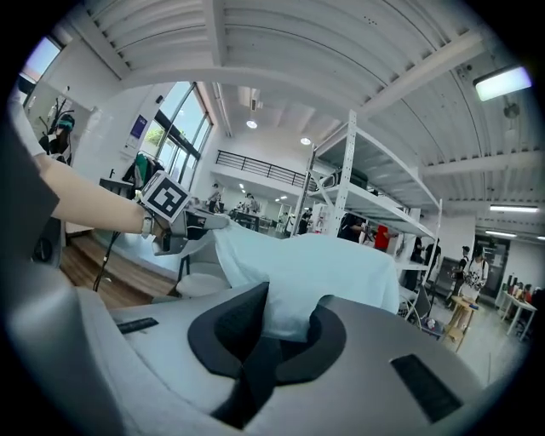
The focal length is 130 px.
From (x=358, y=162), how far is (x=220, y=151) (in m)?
7.282

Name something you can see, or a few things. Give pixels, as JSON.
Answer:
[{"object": "garment", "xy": [318, 270]}]

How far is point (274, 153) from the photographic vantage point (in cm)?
668.0

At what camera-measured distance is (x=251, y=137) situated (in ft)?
21.111

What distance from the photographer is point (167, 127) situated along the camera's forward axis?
2656 mm

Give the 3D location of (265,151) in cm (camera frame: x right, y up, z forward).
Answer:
(-37.6, 361.1, 662.1)

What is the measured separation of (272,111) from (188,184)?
16.147 ft

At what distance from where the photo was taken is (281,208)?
728.4 centimetres

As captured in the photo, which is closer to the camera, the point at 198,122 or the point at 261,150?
the point at 198,122

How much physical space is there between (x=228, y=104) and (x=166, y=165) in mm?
3704

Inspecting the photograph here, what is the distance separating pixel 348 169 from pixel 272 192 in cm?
671.8

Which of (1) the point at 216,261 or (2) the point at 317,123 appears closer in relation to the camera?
(1) the point at 216,261

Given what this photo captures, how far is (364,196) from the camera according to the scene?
69.4cm

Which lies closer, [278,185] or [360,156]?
[360,156]

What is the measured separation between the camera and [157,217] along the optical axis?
0.632 feet

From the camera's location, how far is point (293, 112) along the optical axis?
4.536 m

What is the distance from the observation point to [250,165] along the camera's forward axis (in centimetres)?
668.0

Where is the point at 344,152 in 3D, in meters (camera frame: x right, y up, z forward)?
(0.641, 0.569, 0.989)
